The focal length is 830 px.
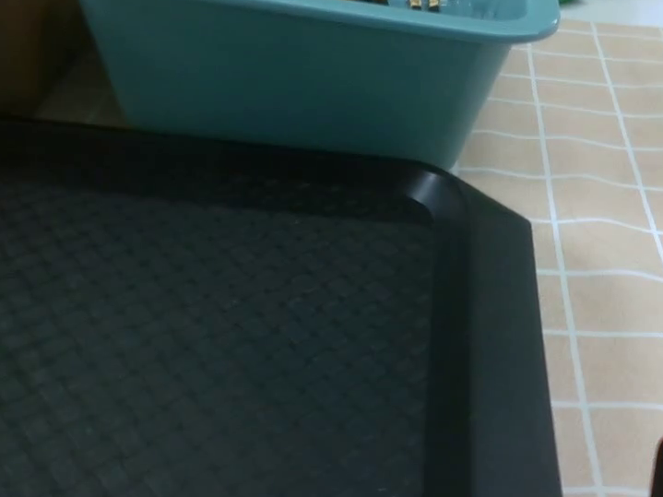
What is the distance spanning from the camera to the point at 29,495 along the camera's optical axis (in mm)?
265

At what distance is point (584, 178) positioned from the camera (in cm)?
43.6

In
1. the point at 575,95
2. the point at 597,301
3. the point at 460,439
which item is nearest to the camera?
the point at 460,439

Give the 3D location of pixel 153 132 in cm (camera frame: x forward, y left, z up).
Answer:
(43.2, 8.8, 5.8)

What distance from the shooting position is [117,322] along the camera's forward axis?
33.0cm

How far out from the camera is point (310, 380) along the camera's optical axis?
30.7cm

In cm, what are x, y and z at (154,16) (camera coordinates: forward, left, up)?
(37.5, 7.6, 10.0)

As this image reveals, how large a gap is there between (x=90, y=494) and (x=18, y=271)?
12.0cm

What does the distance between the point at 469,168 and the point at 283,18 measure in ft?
0.430

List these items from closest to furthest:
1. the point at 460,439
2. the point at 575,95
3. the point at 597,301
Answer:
the point at 460,439 < the point at 597,301 < the point at 575,95

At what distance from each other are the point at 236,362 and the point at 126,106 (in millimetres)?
172

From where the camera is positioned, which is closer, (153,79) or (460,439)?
(460,439)

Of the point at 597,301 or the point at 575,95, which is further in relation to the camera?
the point at 575,95

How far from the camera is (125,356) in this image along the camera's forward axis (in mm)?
315

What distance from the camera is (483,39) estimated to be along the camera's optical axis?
1.171ft

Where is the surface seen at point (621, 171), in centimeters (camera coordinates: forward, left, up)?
(44.1, -15.6, 4.1)

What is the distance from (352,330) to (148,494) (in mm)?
102

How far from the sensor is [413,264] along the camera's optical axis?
14.46 inches

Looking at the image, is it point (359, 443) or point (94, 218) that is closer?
point (359, 443)

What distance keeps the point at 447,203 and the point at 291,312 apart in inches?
3.84

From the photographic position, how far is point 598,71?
544mm

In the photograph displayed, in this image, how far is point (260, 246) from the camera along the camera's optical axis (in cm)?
37.2

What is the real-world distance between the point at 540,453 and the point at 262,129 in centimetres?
23.0
